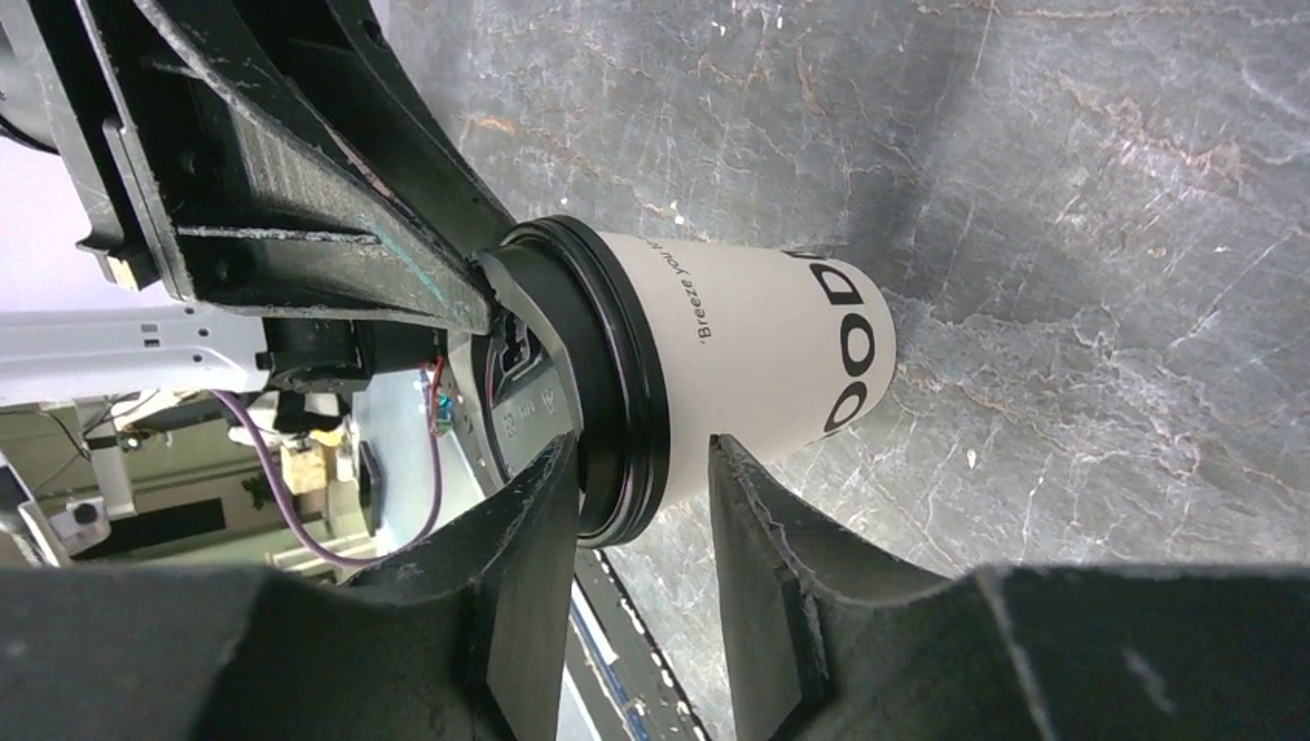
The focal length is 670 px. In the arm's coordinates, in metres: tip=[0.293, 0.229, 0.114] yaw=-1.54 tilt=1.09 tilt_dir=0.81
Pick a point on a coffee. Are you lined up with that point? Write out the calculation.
Coffee: at (757, 348)
Where the gripper would land if it went straight down: (645, 447)
Gap right in the picture ≈ -0.004 m
Gap up in the picture ≈ 0.018 m
Picture right, in the arm's axes = (cos(yaw), sin(yaw)) = (cos(-1.54), sin(-1.54)) = (0.031, -1.000)
Picture up, in the arm's axes = (-sin(yaw), cos(yaw)) = (1.000, 0.031)
Move = gap right * picture right + gap up * picture up = -0.004 * (0.031, -1.000) + 0.018 * (1.000, 0.031) = (0.018, 0.005) m
New position = tip + move = (0.293, 0.229) + (0.018, 0.005) = (0.311, 0.234) m
Length of the move = sqrt(0.018^2 + 0.005^2) = 0.019 m
Lined up (within 0.02 m)? 0.019 < 0.02, so yes
